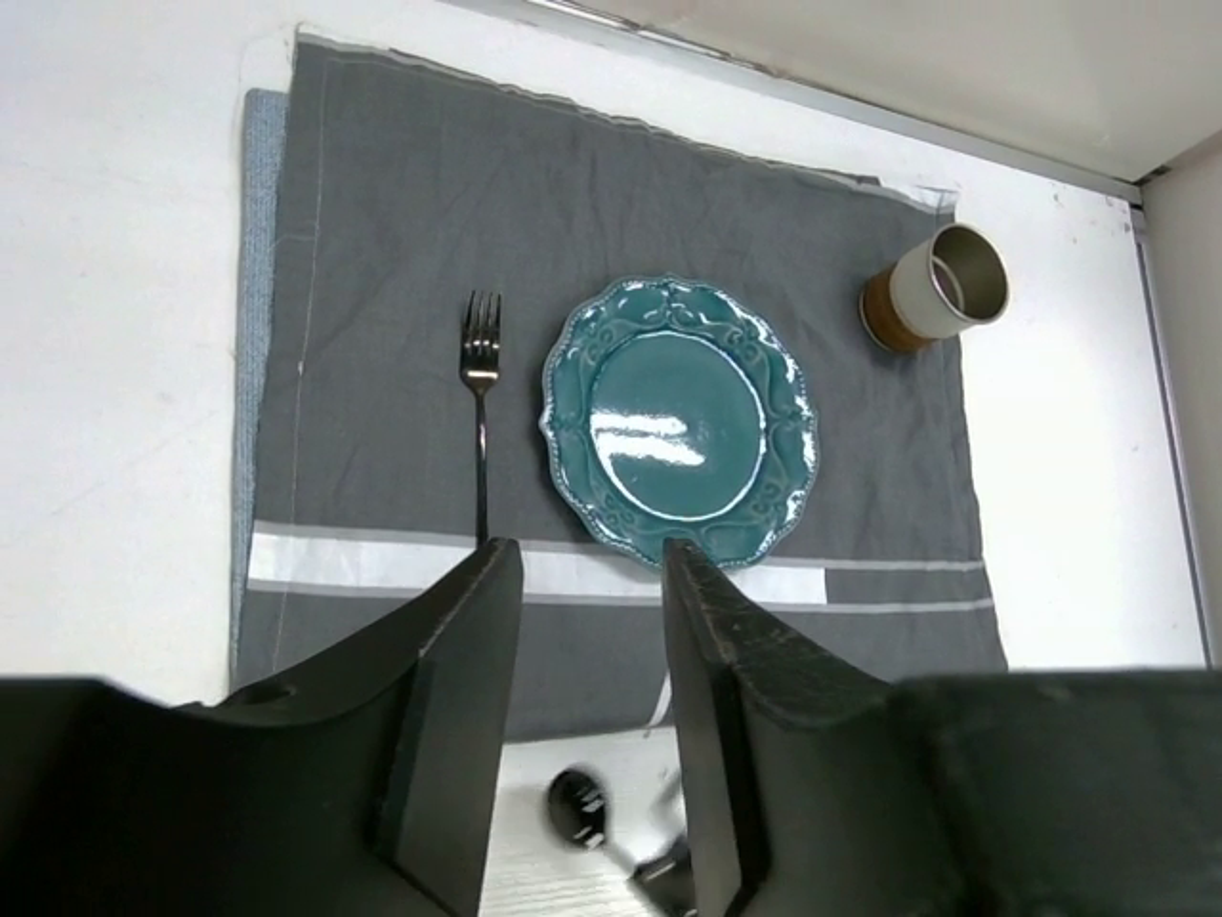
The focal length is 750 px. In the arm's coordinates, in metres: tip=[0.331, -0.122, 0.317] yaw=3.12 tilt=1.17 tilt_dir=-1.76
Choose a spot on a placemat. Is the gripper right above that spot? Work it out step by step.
Placemat: pixel (434, 182)
Spot straight below the gripper: (405, 621)
Offset right in the image ≈ -0.003 m
Offset up in the image ≈ 0.274 m
Image right, in the arm's axes = (cos(yaw), sin(yaw)) = (cos(3.12), sin(3.12)) = (-1.000, 0.022)
Image up, in the arm's axes = (-sin(yaw), cos(yaw)) = (-0.022, -1.000)
Move = offset right × image right + offset up × image up = -0.003 × (-1.000, 0.022) + 0.274 × (-0.022, -1.000) = (-0.003, -0.274) m
New position = tip + move = (0.331, -0.122) + (-0.003, -0.274) = (0.328, -0.396) m
Distance to move = √((-0.003)² + (-0.274)²) = 0.274 m
Lined up (within 0.02 m)? 0.274 ≥ 0.02, so no
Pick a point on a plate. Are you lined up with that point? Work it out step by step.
Plate: pixel (676, 425)
Spot straight below the gripper: (405, 621)
Offset right in the image ≈ 0.169 m
Offset up in the image ≈ 0.134 m
Image right, in the arm's axes = (cos(yaw), sin(yaw)) = (cos(3.12), sin(3.12)) = (-1.000, 0.022)
Image up, in the arm's axes = (-sin(yaw), cos(yaw)) = (-0.022, -1.000)
Move = offset right × image right + offset up × image up = 0.169 × (-1.000, 0.022) + 0.134 × (-0.022, -1.000) = (-0.172, -0.130) m
New position = tip + move = (0.331, -0.122) + (-0.172, -0.130) = (0.159, -0.252) m
Distance to move = √((-0.172)² + (-0.130)²) = 0.216 m
Lined up (within 0.02 m)? 0.216 ≥ 0.02, so no
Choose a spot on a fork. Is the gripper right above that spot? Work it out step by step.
Fork: pixel (482, 329)
Spot straight below the gripper: (405, 621)
Offset right in the image ≈ 0.033 m
Offset up in the image ≈ 0.179 m
Image right, in the arm's axes = (cos(yaw), sin(yaw)) = (cos(3.12), sin(3.12)) = (-1.000, 0.022)
Image up, in the arm's axes = (-sin(yaw), cos(yaw)) = (-0.022, -1.000)
Move = offset right × image right + offset up × image up = 0.033 × (-1.000, 0.022) + 0.179 × (-0.022, -1.000) = (-0.037, -0.178) m
New position = tip + move = (0.331, -0.122) + (-0.037, -0.178) = (0.294, -0.300) m
Distance to move = √((-0.037)² + (-0.178)²) = 0.182 m
Lined up (within 0.02 m)? 0.182 ≥ 0.02, so no
